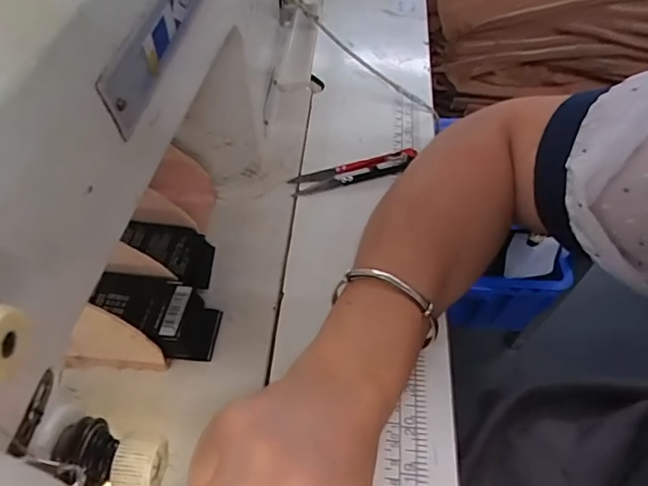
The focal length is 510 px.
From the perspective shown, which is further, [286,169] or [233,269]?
[286,169]

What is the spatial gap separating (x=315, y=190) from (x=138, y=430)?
0.691ft

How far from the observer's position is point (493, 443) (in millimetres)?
430

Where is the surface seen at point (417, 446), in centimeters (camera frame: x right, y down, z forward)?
(5.3, 11.6, 28.8)

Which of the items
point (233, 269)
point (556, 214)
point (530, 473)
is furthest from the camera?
point (530, 473)

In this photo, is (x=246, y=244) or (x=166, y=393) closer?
(x=166, y=393)

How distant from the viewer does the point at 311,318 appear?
429mm

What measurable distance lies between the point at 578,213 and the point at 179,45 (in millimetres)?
221

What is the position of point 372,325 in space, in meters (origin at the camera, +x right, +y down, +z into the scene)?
(0.025, 0.043, 0.263)

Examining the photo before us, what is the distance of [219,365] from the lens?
1.021 ft

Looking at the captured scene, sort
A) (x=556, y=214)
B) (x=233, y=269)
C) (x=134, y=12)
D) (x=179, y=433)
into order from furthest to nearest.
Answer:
(x=233, y=269) > (x=556, y=214) > (x=179, y=433) > (x=134, y=12)

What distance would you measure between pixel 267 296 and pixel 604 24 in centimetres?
50.2

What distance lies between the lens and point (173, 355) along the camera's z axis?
303mm

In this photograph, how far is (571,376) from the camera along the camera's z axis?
1.11 meters

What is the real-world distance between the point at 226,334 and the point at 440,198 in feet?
0.53

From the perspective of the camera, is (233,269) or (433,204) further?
(233,269)

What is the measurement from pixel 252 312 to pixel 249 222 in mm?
74

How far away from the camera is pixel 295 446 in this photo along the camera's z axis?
0.20 m

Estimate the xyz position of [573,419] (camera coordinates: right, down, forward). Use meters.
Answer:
(0.225, 0.159, 0.455)

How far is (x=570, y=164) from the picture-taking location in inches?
11.29

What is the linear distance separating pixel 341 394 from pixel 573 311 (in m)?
0.97

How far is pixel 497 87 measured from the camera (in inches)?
23.72

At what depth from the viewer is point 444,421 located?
0.982 feet
